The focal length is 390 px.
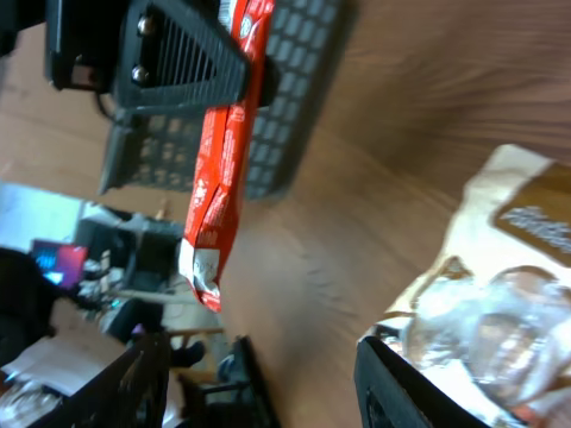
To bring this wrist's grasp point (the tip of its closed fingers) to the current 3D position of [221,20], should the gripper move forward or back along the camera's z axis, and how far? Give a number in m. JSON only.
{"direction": "forward", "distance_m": 0.057}

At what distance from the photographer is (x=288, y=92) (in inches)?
21.96

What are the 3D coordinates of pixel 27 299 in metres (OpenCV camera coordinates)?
(-0.214, 0.071, 0.308)

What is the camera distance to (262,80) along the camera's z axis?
155mm

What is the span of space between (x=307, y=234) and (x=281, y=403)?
9.24 inches

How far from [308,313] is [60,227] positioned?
12.026ft

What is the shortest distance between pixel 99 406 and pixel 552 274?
28.3 cm

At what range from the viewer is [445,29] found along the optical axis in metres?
0.416

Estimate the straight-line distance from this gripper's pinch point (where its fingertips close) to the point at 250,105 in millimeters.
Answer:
97

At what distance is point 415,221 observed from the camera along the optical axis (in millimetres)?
397

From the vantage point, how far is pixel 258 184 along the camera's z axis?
0.619 m

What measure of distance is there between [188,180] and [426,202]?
341mm

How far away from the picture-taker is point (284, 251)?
0.608m

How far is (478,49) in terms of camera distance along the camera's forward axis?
1.231 feet

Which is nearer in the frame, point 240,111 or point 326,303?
point 240,111

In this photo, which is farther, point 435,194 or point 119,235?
point 119,235

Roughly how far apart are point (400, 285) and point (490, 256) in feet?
0.372

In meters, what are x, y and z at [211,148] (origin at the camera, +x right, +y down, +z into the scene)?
(-0.032, -0.028, 0.163)

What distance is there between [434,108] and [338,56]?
0.772 ft

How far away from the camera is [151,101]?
0.173 meters

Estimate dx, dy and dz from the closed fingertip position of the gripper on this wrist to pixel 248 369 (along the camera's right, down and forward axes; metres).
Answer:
(-0.054, 0.206, 0.500)

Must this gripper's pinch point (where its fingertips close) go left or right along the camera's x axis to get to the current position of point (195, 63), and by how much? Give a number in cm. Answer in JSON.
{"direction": "left", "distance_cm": 3.3}

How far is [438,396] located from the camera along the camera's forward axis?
0.065m

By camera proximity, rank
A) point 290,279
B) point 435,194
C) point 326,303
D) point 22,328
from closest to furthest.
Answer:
point 22,328
point 435,194
point 326,303
point 290,279

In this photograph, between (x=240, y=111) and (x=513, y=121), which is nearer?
(x=240, y=111)

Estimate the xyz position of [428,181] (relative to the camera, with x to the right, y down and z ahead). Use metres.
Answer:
(0.143, -0.033, 0.393)

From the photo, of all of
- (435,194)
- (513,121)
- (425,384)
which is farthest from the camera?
(435,194)
